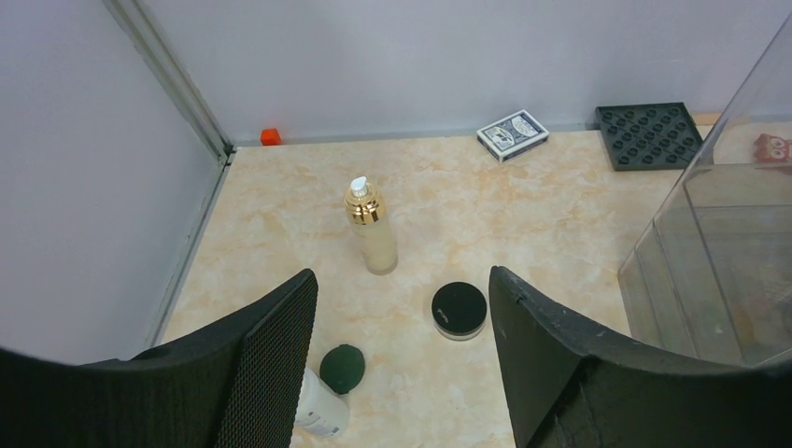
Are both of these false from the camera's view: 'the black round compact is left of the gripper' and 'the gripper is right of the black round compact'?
Yes
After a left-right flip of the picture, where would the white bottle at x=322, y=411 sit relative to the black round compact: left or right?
Right
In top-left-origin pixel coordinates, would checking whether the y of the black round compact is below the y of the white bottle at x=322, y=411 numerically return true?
Yes
